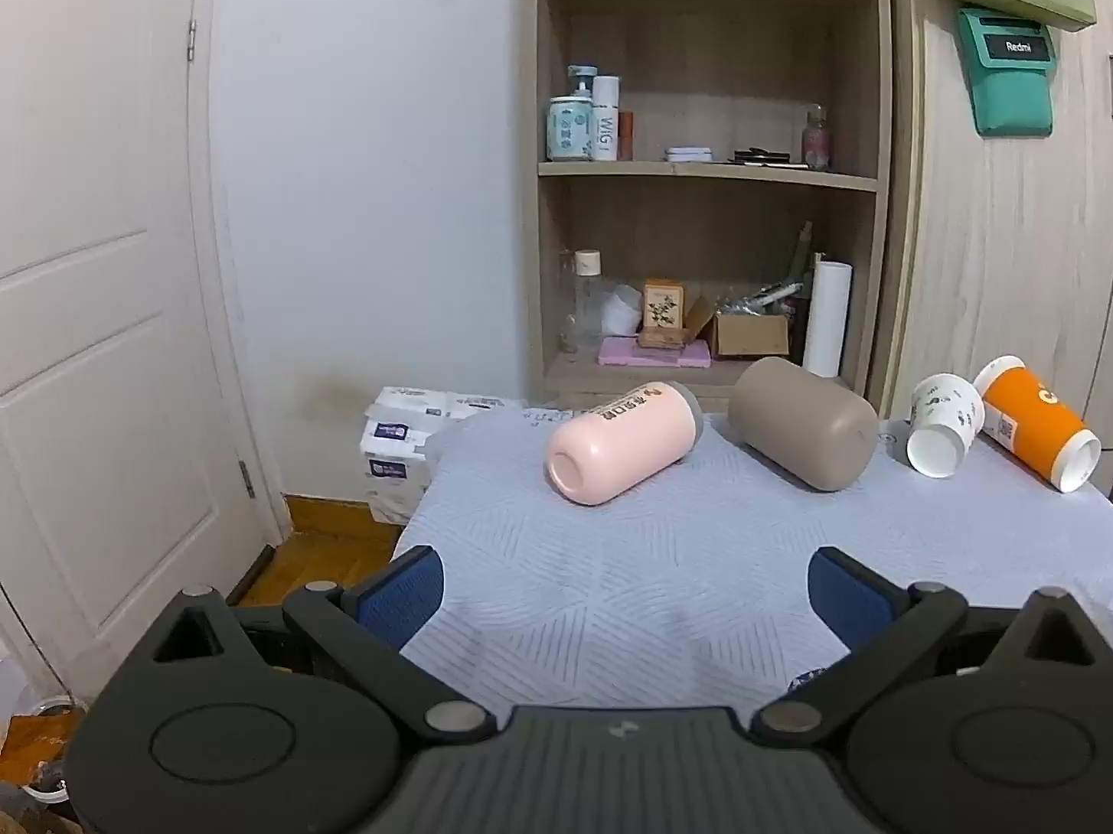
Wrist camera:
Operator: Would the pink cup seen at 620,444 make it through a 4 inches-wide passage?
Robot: yep
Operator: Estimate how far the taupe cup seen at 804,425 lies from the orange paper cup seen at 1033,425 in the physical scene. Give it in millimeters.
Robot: It's about 242 millimeters.
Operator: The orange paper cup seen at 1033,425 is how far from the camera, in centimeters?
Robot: Its depth is about 41.4 centimeters.
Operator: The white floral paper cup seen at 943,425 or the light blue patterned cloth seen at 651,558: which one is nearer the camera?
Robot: The light blue patterned cloth, I think.
